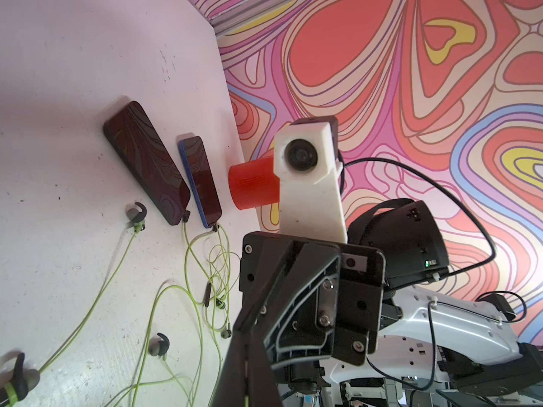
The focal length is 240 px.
<question>Estimate the actual length of the phone located at (131, 133). Measure in centimetres.</question>
<answer>14.3 cm</answer>
